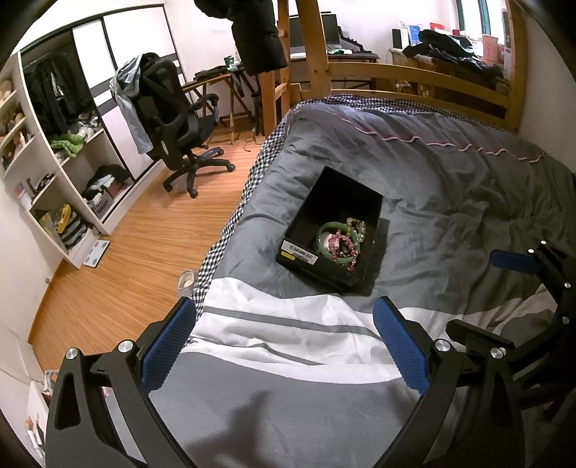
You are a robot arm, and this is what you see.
(1) Is a bed in the frame? Return a boolean.
Solution: True
(2) From where this photo was taken, how far away is the wood floor near 144,252? Roughly is fine.
Solution: Estimated at 49 inches.
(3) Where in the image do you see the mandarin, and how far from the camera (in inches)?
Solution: No mandarin in view, so I can't say.
(4) Compare the depth of the spot at pixel 243,379 and the black open box; which is closer to the camera?
Solution: I'd say the spot at pixel 243,379.
(5) depth from camera for the spot at pixel 251,343
Roughly is fine.
Solution: That's 10 inches.
